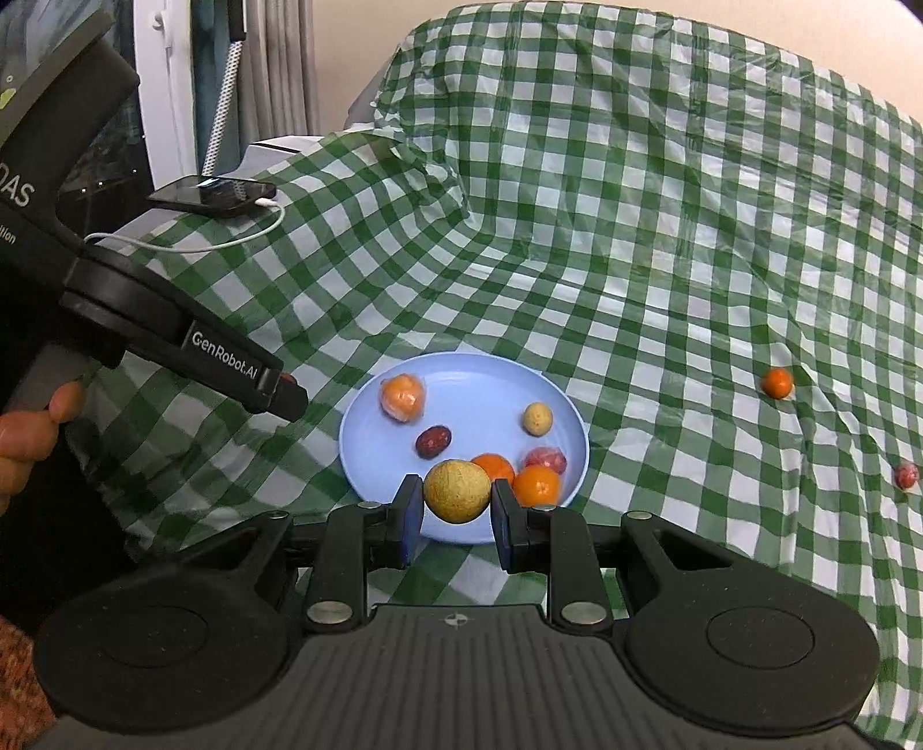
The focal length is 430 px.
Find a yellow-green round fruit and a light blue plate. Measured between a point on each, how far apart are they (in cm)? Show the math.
Yellow-green round fruit: pixel (456, 488), depth ≈ 13.5 cm
Light blue plate: pixel (476, 394), depth ≈ 39.3 cm
Difference in the image plane ≈ 3.0 cm
Depth difference = 39.3 - 13.5 = 25.8 cm
Distance = √(difference in the image plane² + depth difference²) = √(3.0² + 25.8²) = 26.0 cm
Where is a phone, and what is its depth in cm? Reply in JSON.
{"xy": [209, 196], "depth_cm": 35.8}
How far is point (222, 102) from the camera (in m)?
0.574
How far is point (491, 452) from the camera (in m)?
0.347
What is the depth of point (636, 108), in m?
0.485
